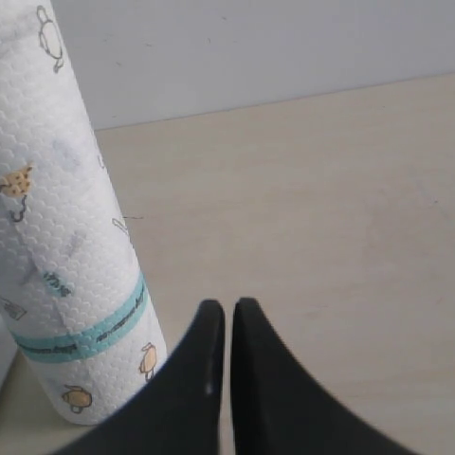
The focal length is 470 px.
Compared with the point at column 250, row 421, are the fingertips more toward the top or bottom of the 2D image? Top.
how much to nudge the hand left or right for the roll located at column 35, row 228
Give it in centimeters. 9.1 centimeters left.
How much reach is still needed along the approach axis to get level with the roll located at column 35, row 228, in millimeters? 103 millimeters.
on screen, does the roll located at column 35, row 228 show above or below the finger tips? Above.
